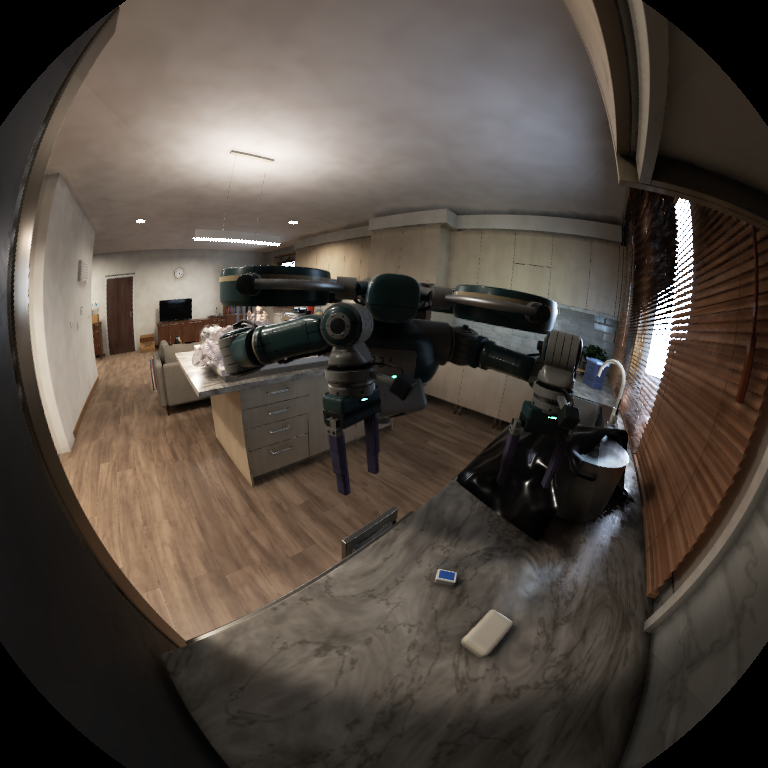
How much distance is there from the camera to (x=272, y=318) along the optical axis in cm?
766.4

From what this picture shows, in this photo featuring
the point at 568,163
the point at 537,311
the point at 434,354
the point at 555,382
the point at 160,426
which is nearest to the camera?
the point at 555,382

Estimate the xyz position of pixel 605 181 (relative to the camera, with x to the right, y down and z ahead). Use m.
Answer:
(1.799, -1.644, 1.311)

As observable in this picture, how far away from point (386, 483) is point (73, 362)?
400.5 cm

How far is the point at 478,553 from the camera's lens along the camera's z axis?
1.532 ft

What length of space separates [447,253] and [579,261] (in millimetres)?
1713

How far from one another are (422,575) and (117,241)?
23.518ft

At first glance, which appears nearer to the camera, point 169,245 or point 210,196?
point 210,196

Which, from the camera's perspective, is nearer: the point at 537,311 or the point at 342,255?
the point at 537,311

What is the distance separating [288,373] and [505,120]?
89.28 inches

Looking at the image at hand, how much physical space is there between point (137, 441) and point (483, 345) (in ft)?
10.06

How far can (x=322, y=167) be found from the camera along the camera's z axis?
6.922ft

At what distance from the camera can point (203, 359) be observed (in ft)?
4.98

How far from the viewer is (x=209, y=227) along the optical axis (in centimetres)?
396.3

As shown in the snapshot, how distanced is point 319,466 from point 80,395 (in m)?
3.44

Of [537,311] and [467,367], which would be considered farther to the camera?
[467,367]

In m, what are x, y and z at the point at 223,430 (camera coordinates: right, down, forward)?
(-1.359, 0.394, 2.069)

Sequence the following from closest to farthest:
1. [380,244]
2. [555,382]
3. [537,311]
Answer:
[555,382] → [537,311] → [380,244]

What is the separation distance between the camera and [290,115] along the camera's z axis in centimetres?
119.5

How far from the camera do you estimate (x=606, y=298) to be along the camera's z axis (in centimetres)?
220.9

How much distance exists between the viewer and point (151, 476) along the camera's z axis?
5.233 ft

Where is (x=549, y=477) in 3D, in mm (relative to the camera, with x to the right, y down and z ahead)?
(290, 164, 409)

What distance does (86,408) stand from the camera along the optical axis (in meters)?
2.21
